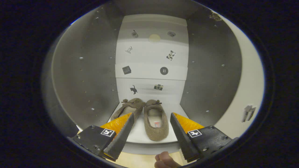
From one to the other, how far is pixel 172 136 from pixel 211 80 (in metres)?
0.24

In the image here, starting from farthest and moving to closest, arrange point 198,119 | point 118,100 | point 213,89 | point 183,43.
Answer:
point 118,100 → point 183,43 → point 198,119 → point 213,89

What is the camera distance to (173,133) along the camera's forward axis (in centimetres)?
19.7

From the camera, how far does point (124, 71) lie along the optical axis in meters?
0.32

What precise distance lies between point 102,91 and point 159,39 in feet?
1.07

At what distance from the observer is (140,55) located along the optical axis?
29.5cm

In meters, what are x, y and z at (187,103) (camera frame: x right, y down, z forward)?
(0.167, 0.100, 0.317)

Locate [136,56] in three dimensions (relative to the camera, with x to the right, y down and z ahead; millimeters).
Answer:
(-65, -135, 297)

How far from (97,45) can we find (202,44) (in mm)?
342

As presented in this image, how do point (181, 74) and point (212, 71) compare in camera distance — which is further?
point (181, 74)

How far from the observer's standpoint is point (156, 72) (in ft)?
1.06

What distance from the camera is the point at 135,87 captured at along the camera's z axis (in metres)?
0.35

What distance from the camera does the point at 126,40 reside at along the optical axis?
0.26m

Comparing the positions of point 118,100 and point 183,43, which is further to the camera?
point 118,100

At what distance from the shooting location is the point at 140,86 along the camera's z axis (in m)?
0.34

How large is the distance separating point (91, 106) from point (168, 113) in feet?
1.02

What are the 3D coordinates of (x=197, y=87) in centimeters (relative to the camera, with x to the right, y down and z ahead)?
(17.4, 1.4, 24.7)

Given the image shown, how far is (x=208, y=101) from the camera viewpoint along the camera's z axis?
176mm

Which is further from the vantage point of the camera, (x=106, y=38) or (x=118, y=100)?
(x=118, y=100)

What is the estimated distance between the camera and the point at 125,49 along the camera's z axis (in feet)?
0.92

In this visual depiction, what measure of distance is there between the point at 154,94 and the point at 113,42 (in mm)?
334

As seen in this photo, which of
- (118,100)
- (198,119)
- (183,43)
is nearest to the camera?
(198,119)

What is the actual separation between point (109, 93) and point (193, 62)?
1.213ft
